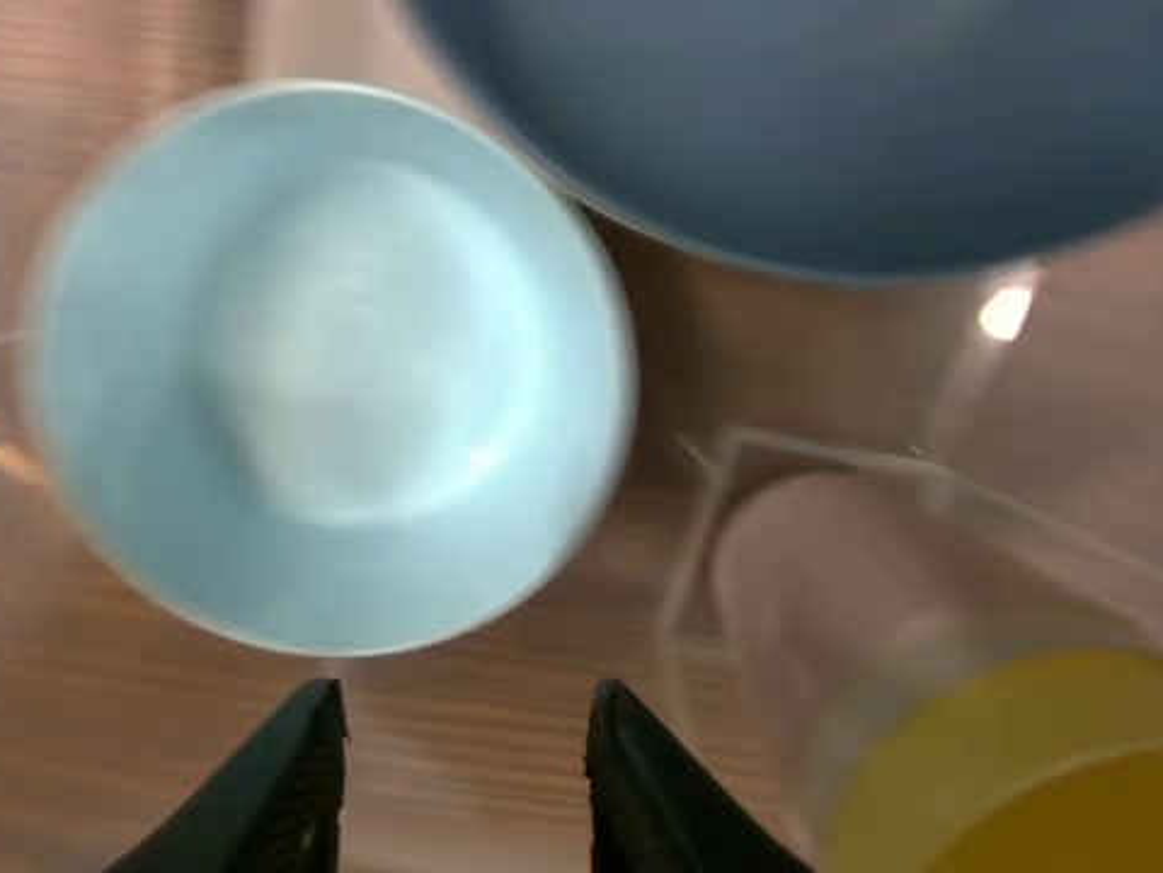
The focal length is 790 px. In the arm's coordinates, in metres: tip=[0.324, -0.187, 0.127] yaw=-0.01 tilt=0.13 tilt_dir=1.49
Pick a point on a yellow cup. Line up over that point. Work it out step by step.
Yellow cup: at (1016, 743)
Going straight down, the gripper lands at: (466, 418)
Error right in the picture ~ 0.082 m
Error up in the picture ~ -0.016 m
Picture right, in the arm's axes = (cos(yaw), sin(yaw)) = (cos(-0.01), sin(-0.01)) = (1.000, -0.010)
Picture up, in the arm's axes = (-sin(yaw), cos(yaw)) = (0.010, 1.000)
Move = error right * picture right + error up * picture up = 0.082 * (1.000, -0.010) + (-0.016) * (0.010, 1.000) = (0.082, -0.017) m
Goal = tip + move = (0.324, -0.187) + (0.082, -0.017) = (0.406, -0.204) m
Distance to move = sqrt(0.082**2 + (-0.017)**2) = 0.084 m
Lined up before the move (within 0.02 m)? 0.084 >= 0.02, so no
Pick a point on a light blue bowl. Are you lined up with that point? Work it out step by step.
Light blue bowl: at (333, 364)
Going straight down, the gripper lands at: (466, 418)
Error right in the picture ~ -0.035 m
Error up in the picture ~ 0.015 m
Picture right, in the arm's axes = (cos(yaw), sin(yaw)) = (cos(-0.01), sin(-0.01)) = (1.000, -0.010)
Picture up, in the arm's axes = (-sin(yaw), cos(yaw)) = (0.010, 1.000)
Move = error right * picture right + error up * picture up = -0.035 * (1.000, -0.010) + 0.015 * (0.010, 1.000) = (-0.035, 0.015) m
Goal = tip + move = (0.324, -0.187) + (-0.035, 0.015) = (0.289, -0.172) m
Distance to move = sqrt((-0.035)**2 + 0.015**2) = 0.038 m
Lined up (within 0.02 m)? 0.038 >= 0.02, so no
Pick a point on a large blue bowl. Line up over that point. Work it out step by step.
Large blue bowl: at (834, 124)
Going straight down, the gripper lands at: (466, 418)
Error right in the picture ~ 0.081 m
Error up in the picture ~ 0.075 m
Picture right, in the arm's axes = (cos(yaw), sin(yaw)) = (cos(-0.01), sin(-0.01)) = (1.000, -0.010)
Picture up, in the arm's axes = (-sin(yaw), cos(yaw)) = (0.010, 1.000)
Move = error right * picture right + error up * picture up = 0.081 * (1.000, -0.010) + 0.075 * (0.010, 1.000) = (0.082, 0.074) m
Goal = tip + move = (0.324, -0.187) + (0.082, 0.074) = (0.406, -0.113) m
Distance to move = sqrt(0.082**2 + 0.074**2) = 0.110 m
Lined up before the move (within 0.02 m)? 0.110 >= 0.02, so no
